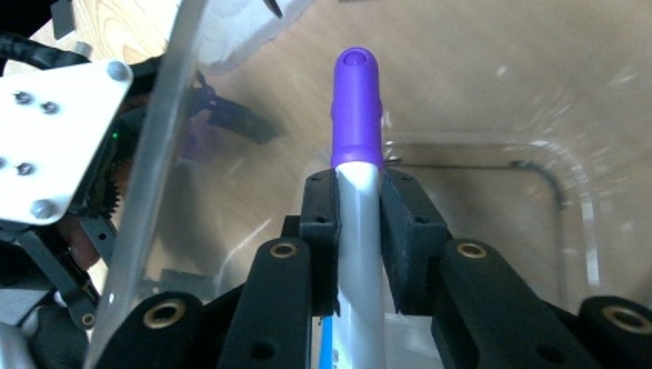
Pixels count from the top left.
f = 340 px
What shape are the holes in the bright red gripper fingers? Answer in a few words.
The fingers are black, not red; the holes are round.
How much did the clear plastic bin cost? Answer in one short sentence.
The photo can't show what the bin cost.
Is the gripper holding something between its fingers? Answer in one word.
Yes
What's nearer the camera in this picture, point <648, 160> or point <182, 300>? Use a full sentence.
Of point <648, 160> and point <182, 300>, the one in front from the camera's view is point <182, 300>.
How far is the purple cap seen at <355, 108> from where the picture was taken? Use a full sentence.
The camera is separated from the purple cap seen at <355, 108> by 11.6 cm.
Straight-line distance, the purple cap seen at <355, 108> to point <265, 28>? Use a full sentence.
As the crow flies, the purple cap seen at <355, 108> to point <265, 28> is 16.7 cm.
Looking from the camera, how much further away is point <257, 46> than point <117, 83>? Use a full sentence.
The depth gap between point <117, 83> and the farther point <257, 46> is 12.5 cm.
